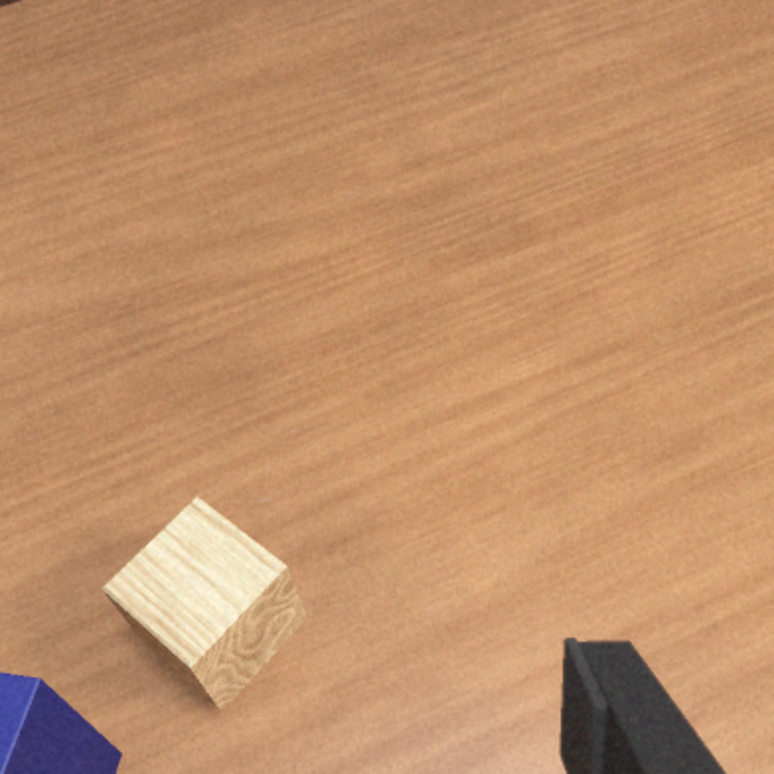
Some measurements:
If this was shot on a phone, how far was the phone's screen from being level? about 37°
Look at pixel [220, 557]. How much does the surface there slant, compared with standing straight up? about 90°
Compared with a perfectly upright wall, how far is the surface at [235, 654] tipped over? about 0°
